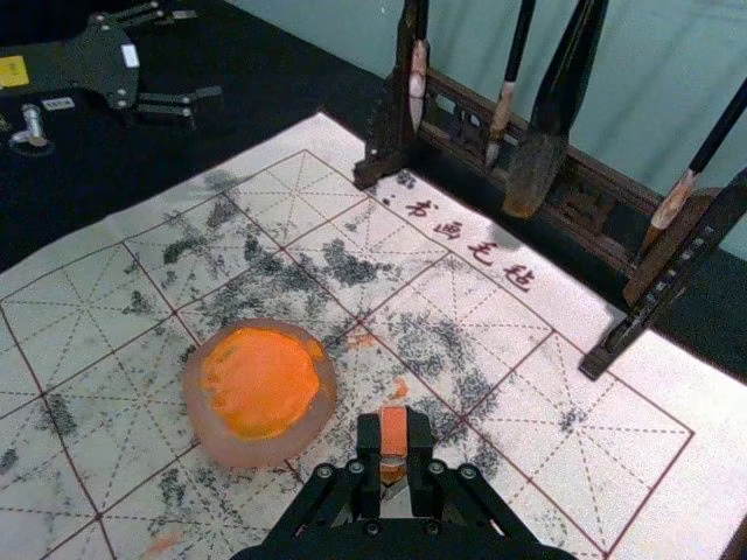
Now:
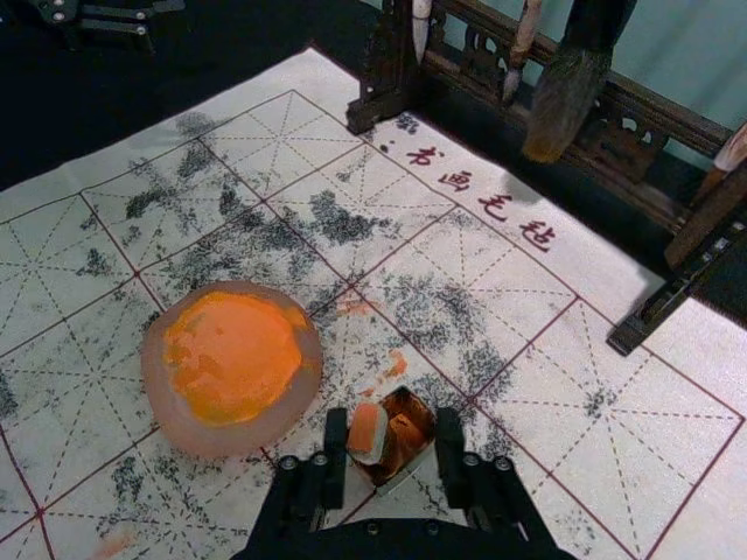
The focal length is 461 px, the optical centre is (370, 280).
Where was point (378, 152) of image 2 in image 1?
[381, 205]
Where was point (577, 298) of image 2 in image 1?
[553, 331]
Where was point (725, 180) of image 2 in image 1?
[661, 235]
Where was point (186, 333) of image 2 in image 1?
[220, 362]
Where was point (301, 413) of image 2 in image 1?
[319, 431]
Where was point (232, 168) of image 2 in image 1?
[254, 219]
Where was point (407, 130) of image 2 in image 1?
[406, 185]
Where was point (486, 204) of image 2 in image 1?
[474, 251]
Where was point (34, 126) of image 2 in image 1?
[81, 183]
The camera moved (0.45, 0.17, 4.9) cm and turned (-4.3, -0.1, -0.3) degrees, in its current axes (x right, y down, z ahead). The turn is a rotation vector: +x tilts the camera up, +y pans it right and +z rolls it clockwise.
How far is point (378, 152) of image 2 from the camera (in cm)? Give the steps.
Same point in image 1: (381, 205)
Lens distortion: small
Corrected for the turn = (381, 205) rotated by (4.3, 0.1, 0.3) degrees = (382, 169)
Parallax in y = 169 - 152 = 17 px
Pixels from centre = 169 - 280 = -111 px
Depth = (focal length × move down - pixels from centre × move ahead) / parallax = (461 × 0.17 - (-111) × 4.9) / 17 = (78.37 - (-543.9)) / 17 = 622.27 / 17 = 36.6 cm
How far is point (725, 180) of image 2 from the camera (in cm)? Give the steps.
Same point in image 1: (661, 235)
Lens distortion: small
Corrected for the turn = (661, 235) rotated by (4.3, 0.1, 0.3) degrees = (665, 201)
Parallax in x = 665 - 725 = -60 px
Pixels from centre = 665 - 370 = 295 px
Depth = (focal length × move right - pixels from centre × move ahead) / parallax = (461 × 0.45 - 295 × 4.9) / (-60) = (207.45 - 1445.5) / (-60) = -1238.05 / (-60) = 20.6 cm
